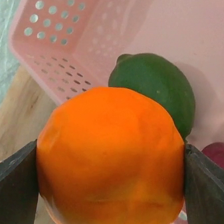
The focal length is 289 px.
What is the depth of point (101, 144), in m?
0.12
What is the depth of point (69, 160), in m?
0.12
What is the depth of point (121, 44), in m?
0.31
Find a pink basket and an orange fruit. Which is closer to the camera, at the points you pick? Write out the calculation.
Pink basket: pixel (37, 27), depth ≈ 29.5 cm
Orange fruit: pixel (107, 134), depth ≈ 11.8 cm
Comparison: 11.8 < 29.5
Closer to the camera: orange fruit
